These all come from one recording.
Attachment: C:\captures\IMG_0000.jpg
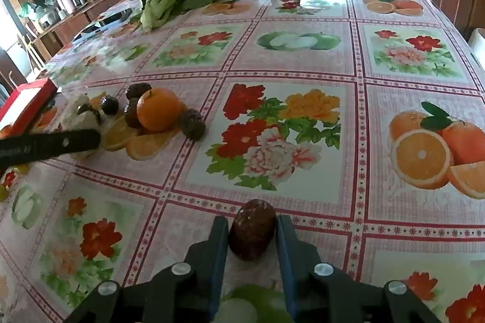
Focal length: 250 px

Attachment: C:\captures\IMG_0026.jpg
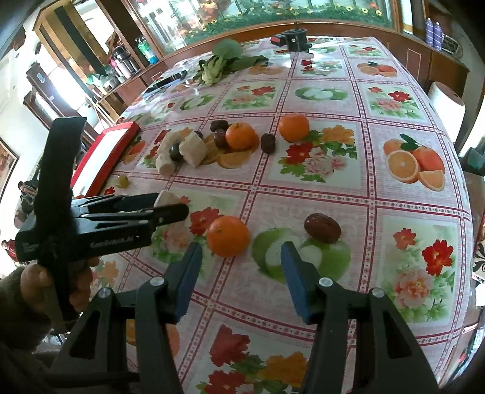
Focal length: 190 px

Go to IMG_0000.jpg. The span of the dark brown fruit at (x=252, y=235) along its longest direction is 0.031 meters.
